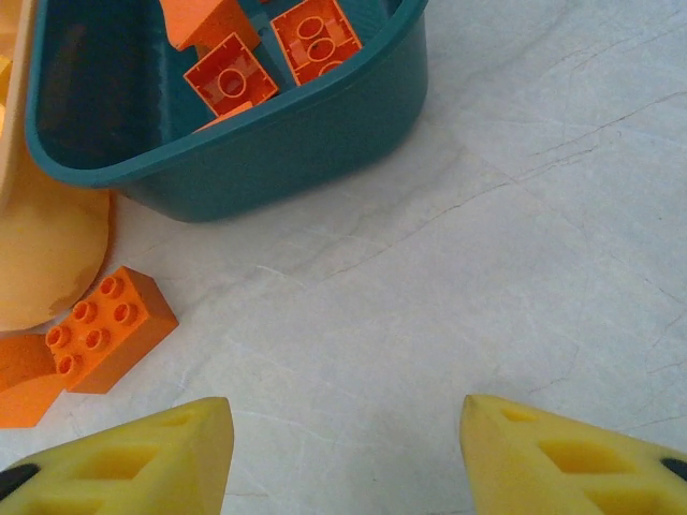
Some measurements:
The actual distance between the spot at x=546, y=106 and the orange studded plastic brick seen at x=107, y=327 is close to 202mm.
The distance from the camera to the worktop seen at x=515, y=214 comes out to 157mm.
The camera sees the spot at x=19, y=208 at a depth of 160mm.
Of the spot at x=523, y=246 and the orange studded plastic brick seen at x=107, y=327, the more distant from the viewpoint is the orange studded plastic brick seen at x=107, y=327.
Of the spot at x=660, y=50 and the spot at x=590, y=433, the camera is farther from the spot at x=660, y=50.
